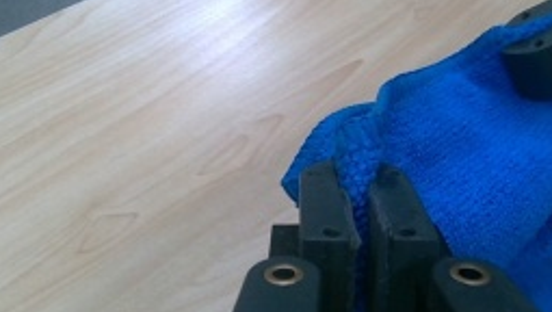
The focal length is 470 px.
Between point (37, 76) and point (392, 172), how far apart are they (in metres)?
0.28

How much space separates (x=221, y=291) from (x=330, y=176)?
5.17 inches

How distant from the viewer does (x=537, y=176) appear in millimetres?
120

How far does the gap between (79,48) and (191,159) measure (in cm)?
12.9

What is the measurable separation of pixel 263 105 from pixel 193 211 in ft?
0.27

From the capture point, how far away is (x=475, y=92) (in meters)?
0.14

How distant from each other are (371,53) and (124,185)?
0.585 ft

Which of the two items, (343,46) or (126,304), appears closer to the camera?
(126,304)

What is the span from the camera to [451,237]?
0.349 ft

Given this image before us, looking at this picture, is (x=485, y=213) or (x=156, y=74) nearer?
(x=485, y=213)

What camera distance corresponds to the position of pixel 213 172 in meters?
0.26

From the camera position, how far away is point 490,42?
148 millimetres

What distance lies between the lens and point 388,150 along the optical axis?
112 mm

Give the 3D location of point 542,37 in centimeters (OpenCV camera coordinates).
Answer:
(8.2, -3.6, 14.2)

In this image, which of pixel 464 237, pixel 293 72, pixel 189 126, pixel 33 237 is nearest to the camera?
pixel 464 237

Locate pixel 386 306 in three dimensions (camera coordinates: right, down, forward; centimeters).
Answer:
(1.8, 2.5, 7.5)

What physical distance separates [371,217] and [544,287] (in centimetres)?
15.8

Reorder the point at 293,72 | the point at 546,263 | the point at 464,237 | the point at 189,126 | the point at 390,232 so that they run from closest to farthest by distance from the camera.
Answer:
1. the point at 390,232
2. the point at 464,237
3. the point at 546,263
4. the point at 189,126
5. the point at 293,72

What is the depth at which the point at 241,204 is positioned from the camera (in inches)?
9.52

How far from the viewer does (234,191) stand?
0.809ft

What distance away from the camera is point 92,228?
0.24m

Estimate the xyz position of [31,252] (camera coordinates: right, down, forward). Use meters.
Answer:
(-0.116, 0.046, 0.228)
